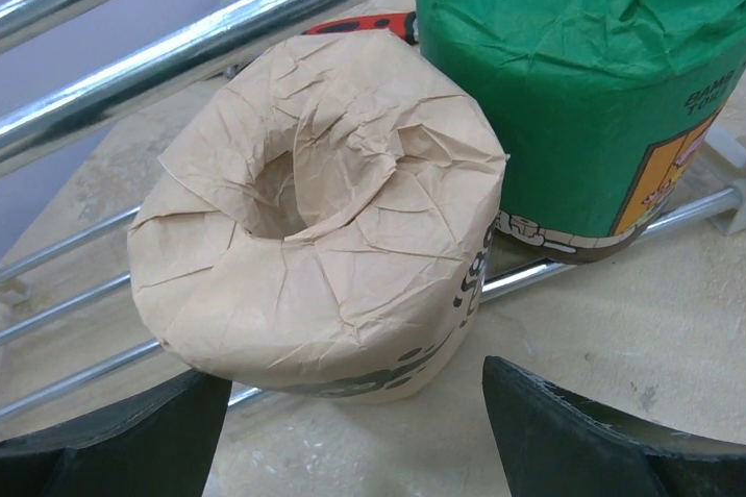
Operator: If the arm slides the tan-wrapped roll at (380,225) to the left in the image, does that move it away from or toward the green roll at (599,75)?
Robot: away from
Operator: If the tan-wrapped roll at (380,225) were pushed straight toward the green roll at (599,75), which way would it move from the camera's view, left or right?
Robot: right
